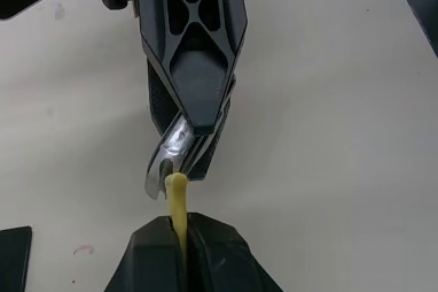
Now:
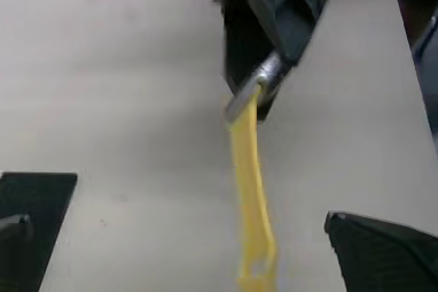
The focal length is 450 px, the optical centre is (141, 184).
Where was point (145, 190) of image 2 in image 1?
[115, 232]
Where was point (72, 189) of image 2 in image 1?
[28, 247]
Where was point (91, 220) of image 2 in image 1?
[57, 283]
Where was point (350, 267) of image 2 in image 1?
on the gripper
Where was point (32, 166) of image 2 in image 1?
out of view
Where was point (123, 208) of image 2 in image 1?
[93, 261]
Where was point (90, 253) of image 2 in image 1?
out of view
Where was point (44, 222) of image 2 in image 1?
out of view
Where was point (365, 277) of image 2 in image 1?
on the gripper
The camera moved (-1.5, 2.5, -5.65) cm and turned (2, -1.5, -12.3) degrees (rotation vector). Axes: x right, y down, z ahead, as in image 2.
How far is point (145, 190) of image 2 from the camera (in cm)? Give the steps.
In image 1: (115, 232)
Lens distortion: small
With the camera's turn undone = (115, 232) rotated by (-2, 1.5, 12.3) degrees = (115, 242)
Shift in y = 242 - 190 = 52 px
Pixels from centre = 242 - 184 = 58 px
Depth = (focal length · move down - pixels from centre · move ahead) / shift = (450 · 2.5 - 58 · (-5.65)) / 52 = (1125 - (-327.7)) / 52 = 1452.7 / 52 = 27.9 cm
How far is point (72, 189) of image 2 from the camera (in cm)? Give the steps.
In image 1: (28, 247)
Lens distortion: small
With the camera's turn undone = (28, 247) rotated by (-2, 1.5, 12.3) degrees = (27, 238)
Shift in y = 238 - 189 = 49 px
Pixels from centre = 238 - 184 = 54 px
Depth = (focal length · move down - pixels from centre · move ahead) / shift = (450 · 2.5 - 54 · (-5.65)) / 49 = (1125 - (-305.1)) / 49 = 1430.1 / 49 = 29.2 cm
